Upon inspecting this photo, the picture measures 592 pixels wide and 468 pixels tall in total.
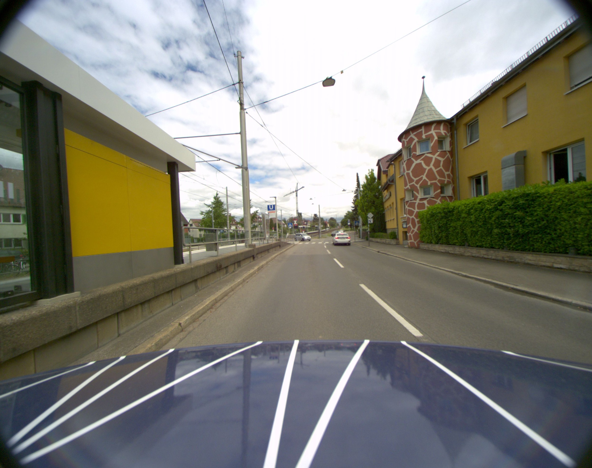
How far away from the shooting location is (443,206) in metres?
11.5

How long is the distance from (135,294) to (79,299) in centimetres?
61

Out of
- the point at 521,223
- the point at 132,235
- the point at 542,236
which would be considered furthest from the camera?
the point at 521,223

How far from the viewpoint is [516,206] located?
23.9 ft

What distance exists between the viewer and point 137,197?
11.9 feet

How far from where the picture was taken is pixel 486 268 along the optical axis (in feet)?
25.8

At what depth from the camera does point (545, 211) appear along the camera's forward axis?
6479 millimetres

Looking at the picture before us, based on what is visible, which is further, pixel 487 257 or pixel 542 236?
pixel 487 257

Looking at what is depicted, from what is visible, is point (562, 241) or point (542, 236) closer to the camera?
point (562, 241)

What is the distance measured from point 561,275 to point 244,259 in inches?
410

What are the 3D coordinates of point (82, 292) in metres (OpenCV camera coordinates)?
(-2.75, 0.72, 2.66)

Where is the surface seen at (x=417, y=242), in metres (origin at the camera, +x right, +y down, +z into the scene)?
(8.17, 0.39, 14.14)

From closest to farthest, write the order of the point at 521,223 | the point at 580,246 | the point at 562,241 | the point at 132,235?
1. the point at 132,235
2. the point at 580,246
3. the point at 562,241
4. the point at 521,223

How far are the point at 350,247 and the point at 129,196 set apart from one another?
20.0 metres

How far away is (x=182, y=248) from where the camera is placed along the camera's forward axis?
15.8 ft

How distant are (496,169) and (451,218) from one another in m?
3.52

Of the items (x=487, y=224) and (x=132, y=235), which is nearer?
(x=132, y=235)

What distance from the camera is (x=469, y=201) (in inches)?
425

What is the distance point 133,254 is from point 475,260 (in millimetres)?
12245

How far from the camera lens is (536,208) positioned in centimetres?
675

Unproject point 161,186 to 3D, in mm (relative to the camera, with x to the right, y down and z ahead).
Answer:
(-2777, -1013, 4258)

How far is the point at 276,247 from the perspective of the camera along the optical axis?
17.3 m

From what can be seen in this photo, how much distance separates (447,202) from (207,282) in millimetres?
14596
